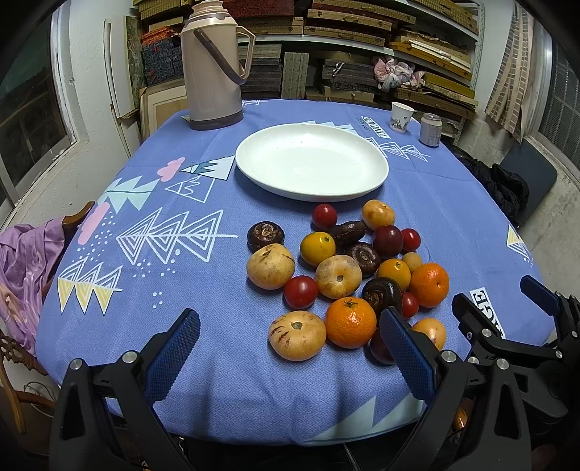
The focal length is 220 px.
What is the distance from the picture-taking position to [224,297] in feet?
0.711

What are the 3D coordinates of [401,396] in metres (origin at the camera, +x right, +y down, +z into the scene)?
(0.099, 0.134, 0.149)

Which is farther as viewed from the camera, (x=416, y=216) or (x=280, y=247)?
(x=416, y=216)

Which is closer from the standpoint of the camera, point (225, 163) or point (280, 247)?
point (280, 247)

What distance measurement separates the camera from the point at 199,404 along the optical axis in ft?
0.472

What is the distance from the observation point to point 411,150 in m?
0.468

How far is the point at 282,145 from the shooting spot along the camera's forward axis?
41.2 cm

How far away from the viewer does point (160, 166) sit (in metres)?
0.387

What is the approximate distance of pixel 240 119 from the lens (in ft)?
1.782

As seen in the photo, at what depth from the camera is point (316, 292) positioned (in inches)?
8.08

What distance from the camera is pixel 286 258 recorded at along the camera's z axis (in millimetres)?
206

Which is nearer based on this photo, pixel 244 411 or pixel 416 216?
pixel 244 411

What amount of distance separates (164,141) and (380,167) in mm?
512

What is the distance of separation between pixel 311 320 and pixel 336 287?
0.044 metres

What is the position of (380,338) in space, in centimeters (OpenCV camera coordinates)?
(7.4, 7.6, 16.3)

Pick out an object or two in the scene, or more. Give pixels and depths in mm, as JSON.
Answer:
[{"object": "pale-yellow round fruit", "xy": [296, 335], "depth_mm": 162}]

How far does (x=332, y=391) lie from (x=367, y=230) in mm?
198

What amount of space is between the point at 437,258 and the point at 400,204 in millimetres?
111
